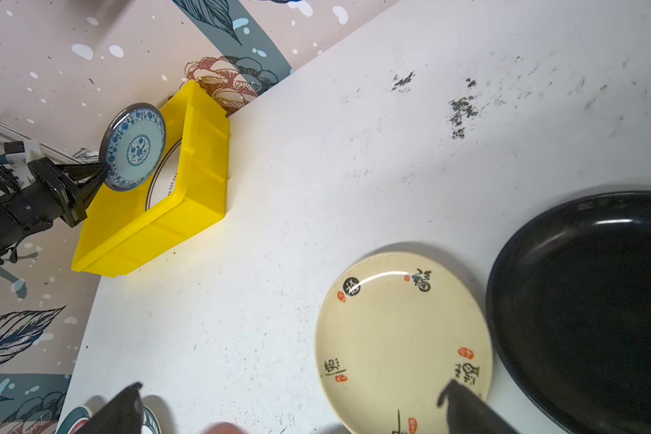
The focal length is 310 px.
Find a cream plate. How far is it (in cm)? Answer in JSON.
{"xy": [401, 333], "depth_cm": 27.2}
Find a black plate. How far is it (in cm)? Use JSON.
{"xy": [609, 288], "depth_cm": 19.9}
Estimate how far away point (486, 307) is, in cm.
23.9
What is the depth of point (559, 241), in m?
0.22
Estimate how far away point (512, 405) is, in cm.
21.3
